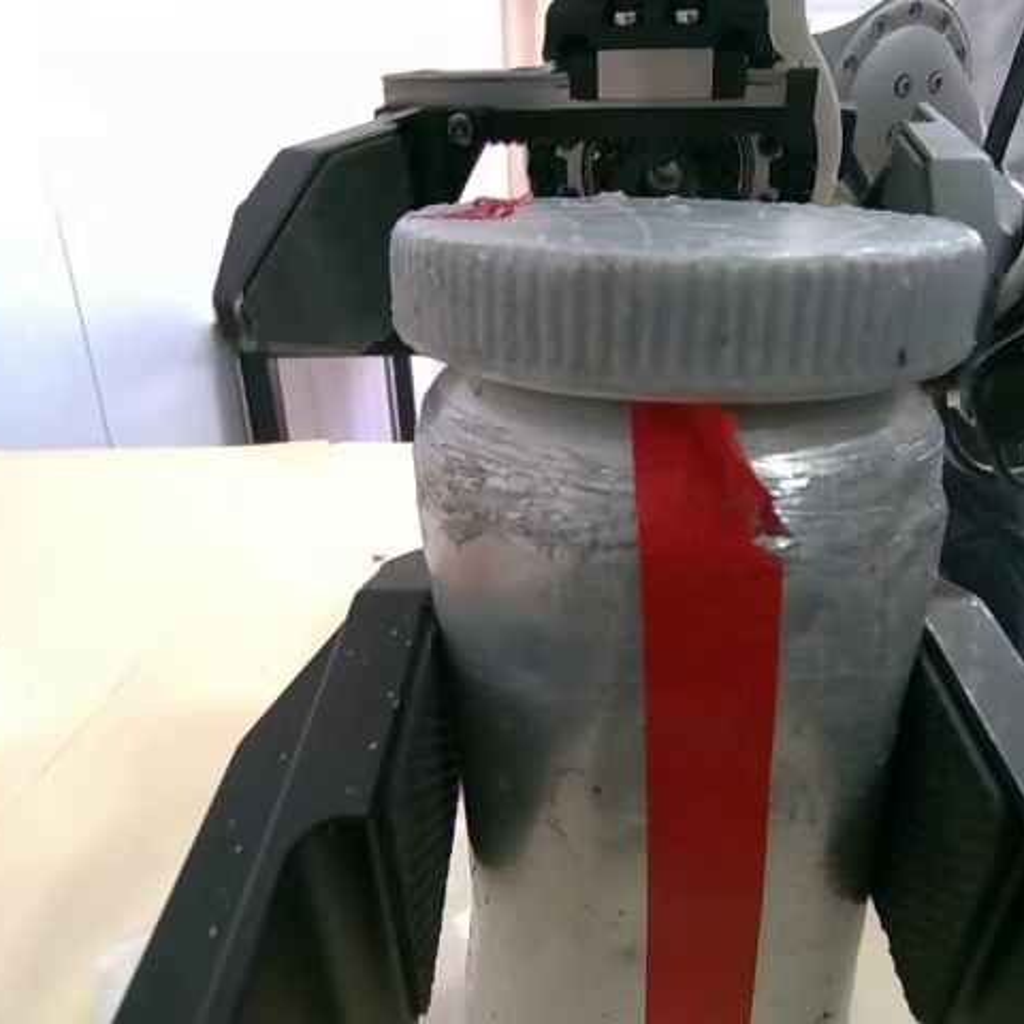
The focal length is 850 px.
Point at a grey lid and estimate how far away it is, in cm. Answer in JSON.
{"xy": [700, 299], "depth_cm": 5.5}
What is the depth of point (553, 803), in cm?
7.0
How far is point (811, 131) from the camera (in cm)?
14.4
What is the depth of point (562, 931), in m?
0.075
